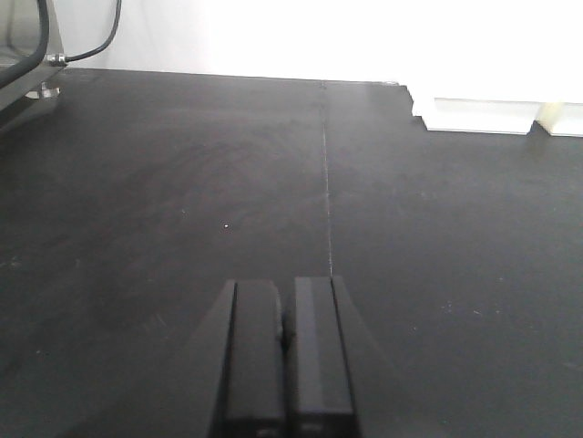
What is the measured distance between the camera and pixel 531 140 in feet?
1.912

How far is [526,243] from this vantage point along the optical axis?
1.310ft

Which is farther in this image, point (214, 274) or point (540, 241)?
point (540, 241)

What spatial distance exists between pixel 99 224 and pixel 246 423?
0.371 meters

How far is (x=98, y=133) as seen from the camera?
570mm

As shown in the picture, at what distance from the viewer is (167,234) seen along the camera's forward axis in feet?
1.298

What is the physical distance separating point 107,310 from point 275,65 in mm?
567

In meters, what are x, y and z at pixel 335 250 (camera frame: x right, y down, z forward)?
(0.046, 0.042, 0.383)

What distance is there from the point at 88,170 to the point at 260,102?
28.4 cm

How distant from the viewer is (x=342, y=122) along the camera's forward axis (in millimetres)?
621

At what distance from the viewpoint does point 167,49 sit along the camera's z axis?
30.62 inches

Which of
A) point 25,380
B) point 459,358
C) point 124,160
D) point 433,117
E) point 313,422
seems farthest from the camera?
point 433,117

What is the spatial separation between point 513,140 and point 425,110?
0.376 feet

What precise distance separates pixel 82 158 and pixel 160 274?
0.765 feet

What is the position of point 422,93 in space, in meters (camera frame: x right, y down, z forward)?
(0.191, -0.147, 0.614)

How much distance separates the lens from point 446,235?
0.405 m

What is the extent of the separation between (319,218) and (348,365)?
0.344 metres

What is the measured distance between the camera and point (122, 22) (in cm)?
75.9

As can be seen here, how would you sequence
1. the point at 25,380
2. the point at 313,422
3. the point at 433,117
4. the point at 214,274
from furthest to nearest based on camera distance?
the point at 433,117 → the point at 214,274 → the point at 25,380 → the point at 313,422

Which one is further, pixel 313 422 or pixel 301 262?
pixel 301 262

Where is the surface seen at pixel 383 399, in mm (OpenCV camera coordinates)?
(16, 30, 70)

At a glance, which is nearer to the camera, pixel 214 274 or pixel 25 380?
pixel 25 380

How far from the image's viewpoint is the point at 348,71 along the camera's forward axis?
0.777m
